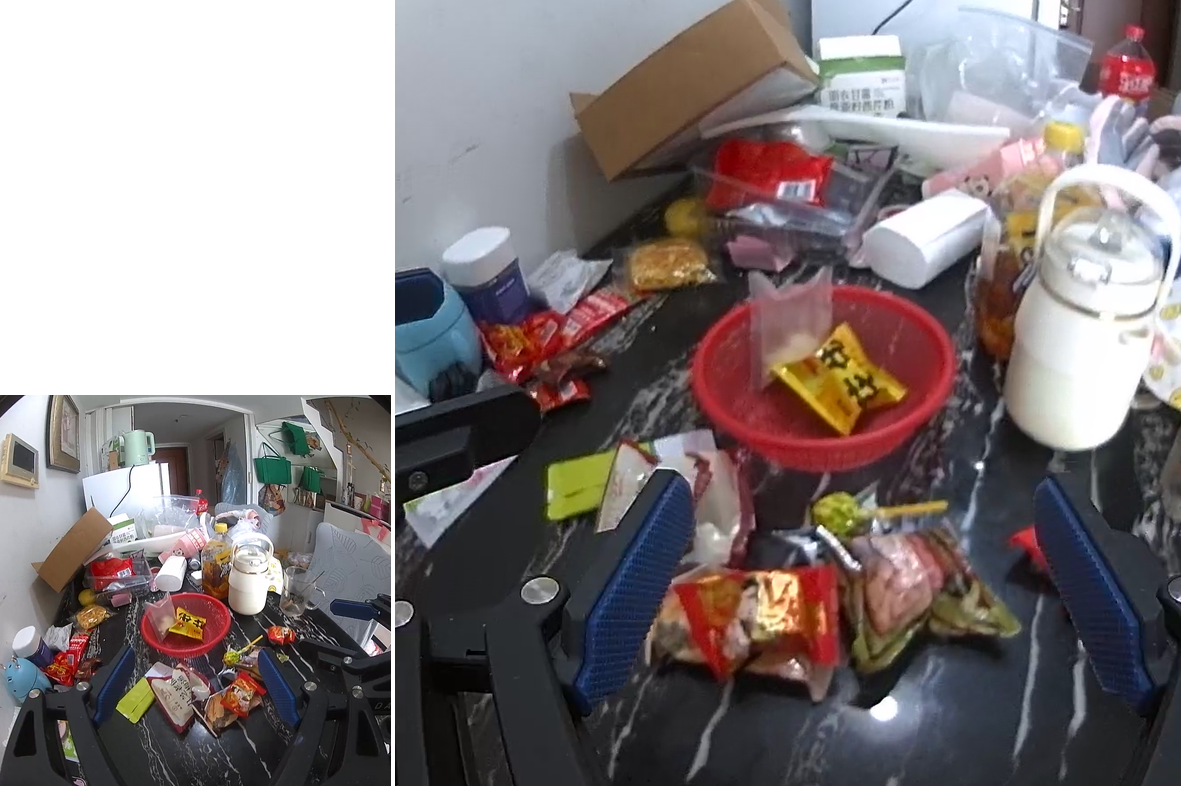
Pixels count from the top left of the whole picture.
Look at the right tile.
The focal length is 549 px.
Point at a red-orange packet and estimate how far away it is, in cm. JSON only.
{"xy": [756, 617], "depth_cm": 22.6}
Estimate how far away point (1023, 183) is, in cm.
38.8
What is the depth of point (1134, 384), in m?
0.334
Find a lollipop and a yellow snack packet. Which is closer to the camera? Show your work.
Lollipop: at (841, 512), depth: about 27.8 cm
Yellow snack packet: at (841, 386), depth: about 37.9 cm
Comparison: 27.8 < 37.9
Closer to the camera: lollipop
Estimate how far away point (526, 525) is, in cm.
30.6
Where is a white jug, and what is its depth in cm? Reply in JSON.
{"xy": [1085, 337], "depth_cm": 31.2}
